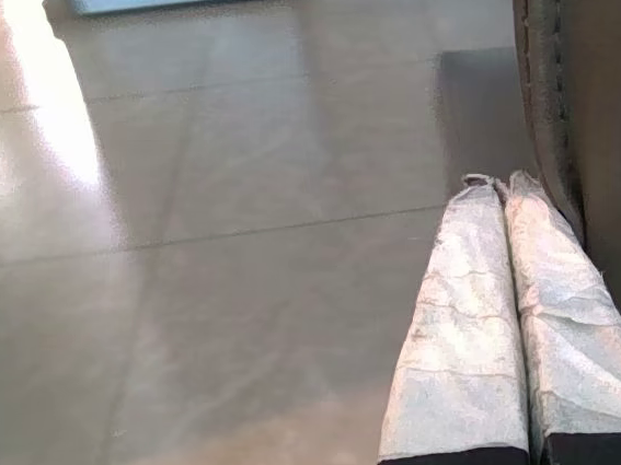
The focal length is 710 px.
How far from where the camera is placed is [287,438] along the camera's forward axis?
3.028 ft

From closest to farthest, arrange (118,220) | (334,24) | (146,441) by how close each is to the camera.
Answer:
(146,441) → (118,220) → (334,24)

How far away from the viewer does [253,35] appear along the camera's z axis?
1.863 metres

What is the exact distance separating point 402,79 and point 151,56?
632 mm

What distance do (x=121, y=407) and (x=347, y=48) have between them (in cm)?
106.7

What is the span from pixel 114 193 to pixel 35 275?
225 mm

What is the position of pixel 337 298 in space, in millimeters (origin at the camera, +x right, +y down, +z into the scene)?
(48, 103, 1104)

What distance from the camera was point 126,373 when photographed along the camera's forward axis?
1057 millimetres

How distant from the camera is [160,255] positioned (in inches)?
49.11

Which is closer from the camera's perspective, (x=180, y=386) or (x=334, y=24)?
(x=180, y=386)

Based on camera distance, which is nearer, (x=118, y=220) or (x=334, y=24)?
(x=118, y=220)

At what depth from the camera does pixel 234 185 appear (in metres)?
1.374

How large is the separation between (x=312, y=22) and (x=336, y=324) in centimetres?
106.9

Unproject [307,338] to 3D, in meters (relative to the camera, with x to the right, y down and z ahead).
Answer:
(0.002, 0.156, 1.051)

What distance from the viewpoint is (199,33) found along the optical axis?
1.907 metres

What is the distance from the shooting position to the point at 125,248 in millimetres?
1270

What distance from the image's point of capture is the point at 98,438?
97.7 centimetres

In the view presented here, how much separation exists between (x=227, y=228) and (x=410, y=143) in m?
0.396

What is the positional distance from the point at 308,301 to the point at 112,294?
12.36 inches

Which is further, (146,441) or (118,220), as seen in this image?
(118,220)

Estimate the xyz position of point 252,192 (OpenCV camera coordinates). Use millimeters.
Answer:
(-96, -72, 1349)

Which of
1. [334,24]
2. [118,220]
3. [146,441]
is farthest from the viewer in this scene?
[334,24]

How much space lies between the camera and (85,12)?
6.862ft
